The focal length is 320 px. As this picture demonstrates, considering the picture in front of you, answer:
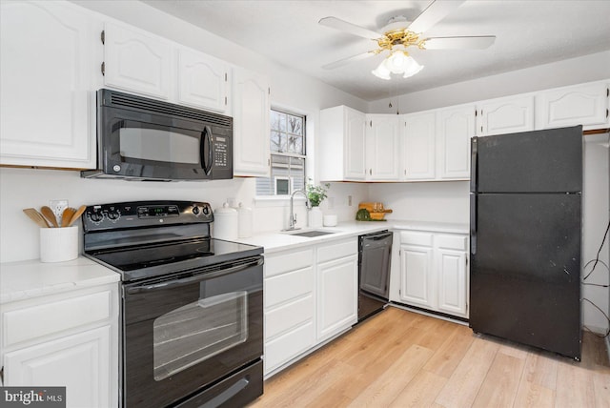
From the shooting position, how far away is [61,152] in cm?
148

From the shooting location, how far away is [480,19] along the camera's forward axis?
7.30 ft

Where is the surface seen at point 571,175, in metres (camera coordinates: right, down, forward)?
(1.91, -0.20, 2.28)

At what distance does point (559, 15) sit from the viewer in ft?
7.16

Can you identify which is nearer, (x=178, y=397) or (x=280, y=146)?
(x=178, y=397)

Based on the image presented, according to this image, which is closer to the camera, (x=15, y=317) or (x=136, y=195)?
(x=15, y=317)

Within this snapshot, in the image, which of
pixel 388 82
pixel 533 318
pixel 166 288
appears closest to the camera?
pixel 166 288

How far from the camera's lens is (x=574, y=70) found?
2.92 metres

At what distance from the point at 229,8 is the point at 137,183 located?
1300mm

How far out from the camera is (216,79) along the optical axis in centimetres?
209

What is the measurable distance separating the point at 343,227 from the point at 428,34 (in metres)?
1.84

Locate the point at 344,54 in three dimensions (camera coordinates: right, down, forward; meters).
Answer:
(0.35, -1.33, 2.83)

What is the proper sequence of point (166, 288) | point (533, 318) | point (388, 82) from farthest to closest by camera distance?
point (388, 82) > point (533, 318) > point (166, 288)

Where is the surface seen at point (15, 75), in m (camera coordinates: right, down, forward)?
(-1.23, -0.55, 1.35)

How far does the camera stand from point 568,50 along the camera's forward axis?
2746 millimetres

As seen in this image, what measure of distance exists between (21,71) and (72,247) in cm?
83

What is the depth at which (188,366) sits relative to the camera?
156cm

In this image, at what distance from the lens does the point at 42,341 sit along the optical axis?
1.19m

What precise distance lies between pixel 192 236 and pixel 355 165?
1952mm

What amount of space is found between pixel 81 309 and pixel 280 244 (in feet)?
3.83

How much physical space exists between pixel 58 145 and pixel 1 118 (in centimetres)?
21

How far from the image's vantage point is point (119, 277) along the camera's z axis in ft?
4.40

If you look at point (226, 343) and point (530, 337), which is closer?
point (226, 343)
